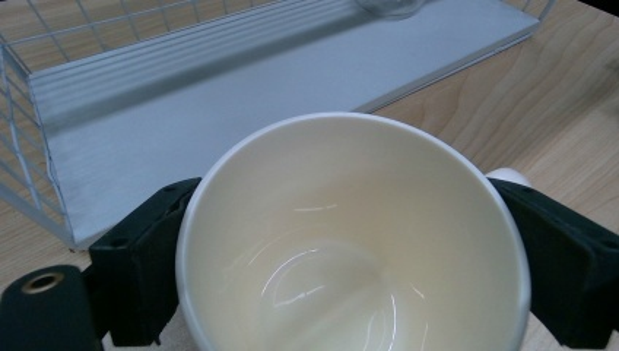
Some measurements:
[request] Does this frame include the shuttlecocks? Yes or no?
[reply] no
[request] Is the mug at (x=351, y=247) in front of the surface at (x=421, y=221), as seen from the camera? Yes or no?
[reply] no
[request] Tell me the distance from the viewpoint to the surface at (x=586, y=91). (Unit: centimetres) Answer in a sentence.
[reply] That's 25.7 centimeters.
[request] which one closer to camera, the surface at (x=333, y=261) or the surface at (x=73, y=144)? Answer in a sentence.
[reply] The surface at (x=333, y=261) is nearer the lens.
